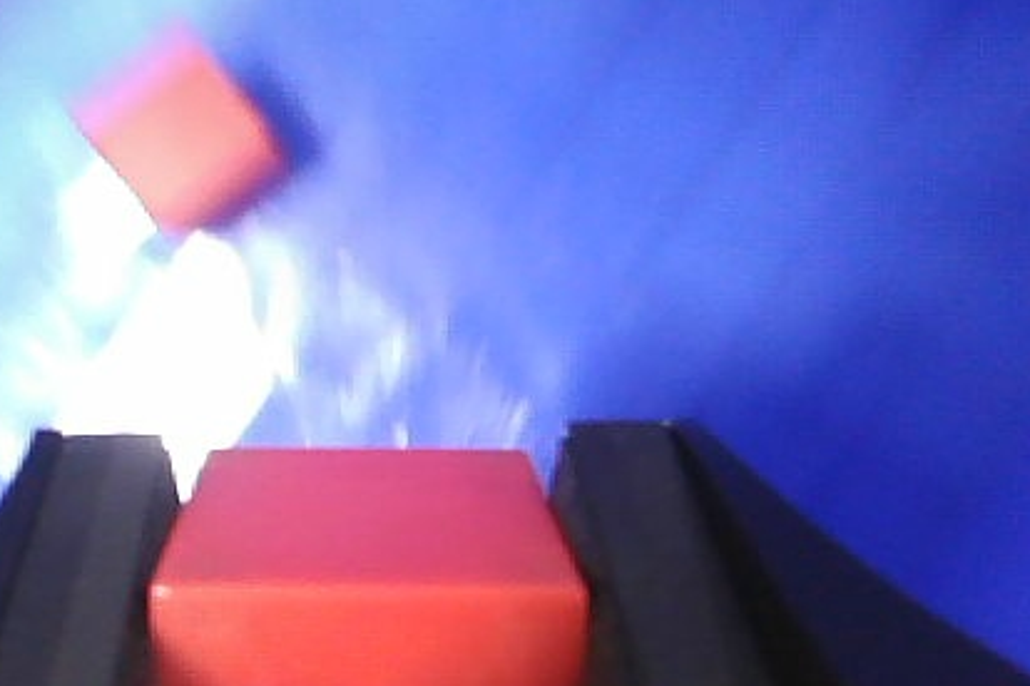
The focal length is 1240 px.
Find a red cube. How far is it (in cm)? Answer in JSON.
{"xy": [369, 612], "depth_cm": 9.3}
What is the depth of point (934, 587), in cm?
29.0
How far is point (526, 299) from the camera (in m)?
0.32
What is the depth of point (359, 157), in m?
0.33
